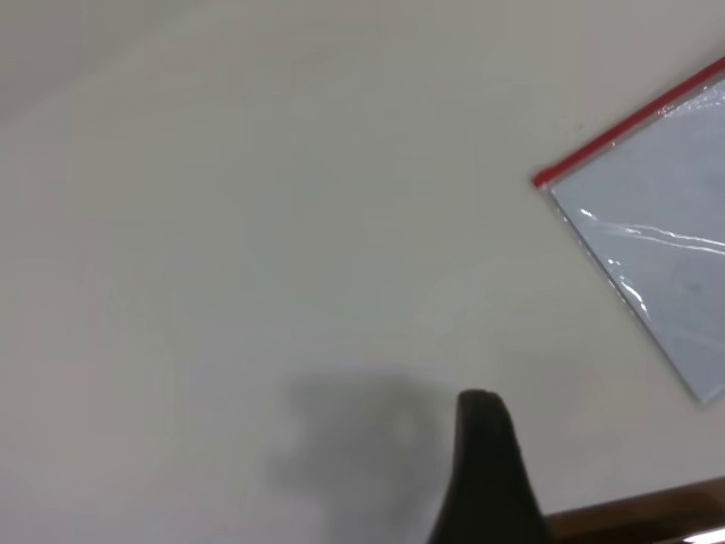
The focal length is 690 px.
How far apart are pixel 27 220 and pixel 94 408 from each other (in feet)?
0.574

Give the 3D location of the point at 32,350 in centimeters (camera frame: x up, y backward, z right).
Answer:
(-5.9, -59.0, -28.5)

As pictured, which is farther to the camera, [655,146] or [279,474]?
[655,146]

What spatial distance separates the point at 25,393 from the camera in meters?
0.585

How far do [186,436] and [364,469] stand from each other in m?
0.149

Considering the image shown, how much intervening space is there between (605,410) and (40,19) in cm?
60.6

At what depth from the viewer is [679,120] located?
0.607 m

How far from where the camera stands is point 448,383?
1.897ft

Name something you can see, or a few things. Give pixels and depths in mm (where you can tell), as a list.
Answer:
- brown strip (634, 516)
- bag (663, 244): 592 mm

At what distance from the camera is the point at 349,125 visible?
2.018 ft

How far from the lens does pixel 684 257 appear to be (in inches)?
23.21

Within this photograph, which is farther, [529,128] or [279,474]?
[529,128]

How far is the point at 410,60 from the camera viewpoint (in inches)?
24.51

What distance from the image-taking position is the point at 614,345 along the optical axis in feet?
1.904

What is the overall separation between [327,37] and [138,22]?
0.173 m

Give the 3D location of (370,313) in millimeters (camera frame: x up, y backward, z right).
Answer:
(-28, -589, 1)

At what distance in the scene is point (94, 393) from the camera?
0.583 meters

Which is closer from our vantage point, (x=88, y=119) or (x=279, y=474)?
(x=279, y=474)
